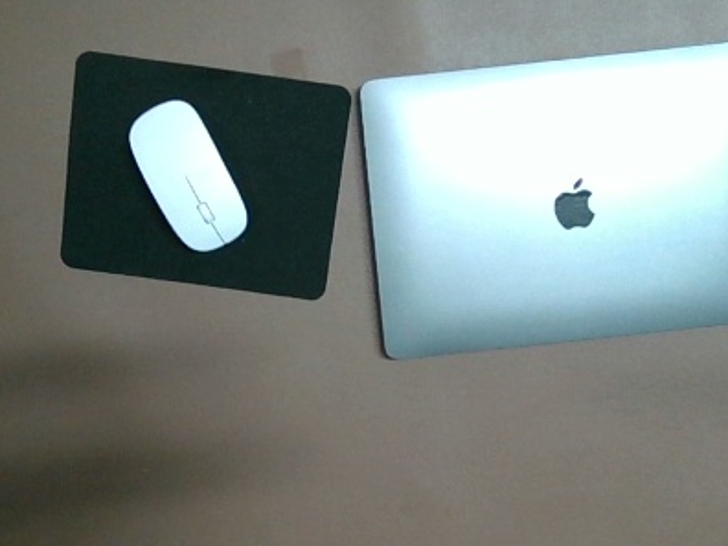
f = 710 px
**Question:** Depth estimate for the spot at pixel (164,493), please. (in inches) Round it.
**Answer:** 22in

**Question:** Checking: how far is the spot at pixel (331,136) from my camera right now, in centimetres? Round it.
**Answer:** 54cm

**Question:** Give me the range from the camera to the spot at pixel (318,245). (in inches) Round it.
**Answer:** 22in

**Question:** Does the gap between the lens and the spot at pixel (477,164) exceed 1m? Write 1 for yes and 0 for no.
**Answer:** 0

